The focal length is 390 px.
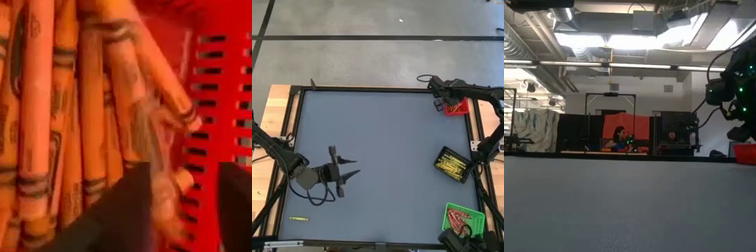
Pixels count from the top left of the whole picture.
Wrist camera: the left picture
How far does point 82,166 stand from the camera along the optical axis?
134 mm

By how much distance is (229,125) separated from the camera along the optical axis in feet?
0.507

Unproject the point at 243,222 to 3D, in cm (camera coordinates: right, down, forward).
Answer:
(2.5, 2.0, 8.2)

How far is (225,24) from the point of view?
157 mm

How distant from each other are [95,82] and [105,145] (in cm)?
2.2

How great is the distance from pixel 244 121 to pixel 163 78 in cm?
4.2

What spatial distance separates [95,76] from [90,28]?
0.016 m

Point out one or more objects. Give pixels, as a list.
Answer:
- blurred orange crayon (168, 208)

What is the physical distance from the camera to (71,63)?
123mm

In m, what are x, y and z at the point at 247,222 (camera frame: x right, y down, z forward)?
(0.025, 0.020, 0.079)

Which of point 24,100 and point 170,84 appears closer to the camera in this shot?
point 24,100

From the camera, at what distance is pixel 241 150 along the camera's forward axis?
14.9 cm

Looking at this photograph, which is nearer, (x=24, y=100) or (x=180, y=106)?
(x=24, y=100)

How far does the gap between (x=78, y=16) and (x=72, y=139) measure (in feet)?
0.135

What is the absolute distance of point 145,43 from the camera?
13.1 cm

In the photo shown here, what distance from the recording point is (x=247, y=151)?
147 mm

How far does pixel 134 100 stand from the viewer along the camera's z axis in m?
0.132
